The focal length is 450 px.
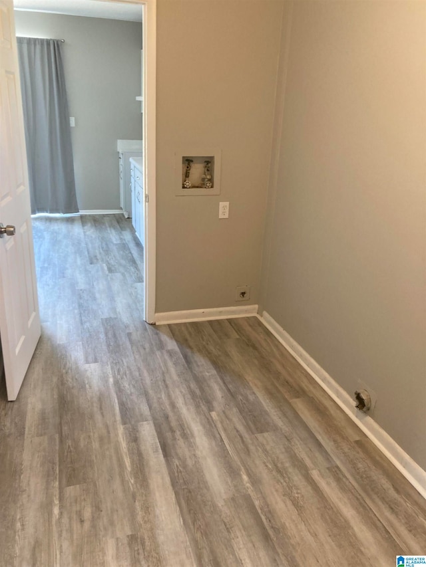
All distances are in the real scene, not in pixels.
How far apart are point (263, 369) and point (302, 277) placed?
24.8 inches

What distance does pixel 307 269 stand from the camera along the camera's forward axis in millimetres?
2816

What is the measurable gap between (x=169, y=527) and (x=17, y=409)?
108cm

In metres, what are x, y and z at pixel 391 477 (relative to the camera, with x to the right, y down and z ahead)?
(0.80, 0.87, 2.03)

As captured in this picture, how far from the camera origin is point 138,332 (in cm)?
321

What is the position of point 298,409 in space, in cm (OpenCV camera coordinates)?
(47, 69, 248)

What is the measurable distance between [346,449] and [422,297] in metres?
0.83

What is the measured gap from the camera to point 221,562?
1.62m

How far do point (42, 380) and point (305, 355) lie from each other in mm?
1599

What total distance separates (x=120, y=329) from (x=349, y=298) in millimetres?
1632

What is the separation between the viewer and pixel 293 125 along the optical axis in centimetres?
288

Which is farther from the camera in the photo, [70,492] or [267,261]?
[267,261]

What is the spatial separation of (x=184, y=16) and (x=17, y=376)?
2314 mm

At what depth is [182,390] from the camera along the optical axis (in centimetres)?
260

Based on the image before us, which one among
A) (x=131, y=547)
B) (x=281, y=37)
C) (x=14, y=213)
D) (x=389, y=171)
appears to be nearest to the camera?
(x=131, y=547)

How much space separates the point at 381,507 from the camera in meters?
1.87

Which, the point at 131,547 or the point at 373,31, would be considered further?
the point at 373,31

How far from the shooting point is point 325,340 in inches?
105

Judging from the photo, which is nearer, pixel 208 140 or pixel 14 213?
pixel 14 213

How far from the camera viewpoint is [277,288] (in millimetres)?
3268

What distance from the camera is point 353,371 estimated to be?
7.94 ft

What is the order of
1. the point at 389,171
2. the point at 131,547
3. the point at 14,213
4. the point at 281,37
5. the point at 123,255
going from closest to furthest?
the point at 131,547, the point at 389,171, the point at 14,213, the point at 281,37, the point at 123,255

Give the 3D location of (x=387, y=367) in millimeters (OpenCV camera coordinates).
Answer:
(826, 401, 2152)
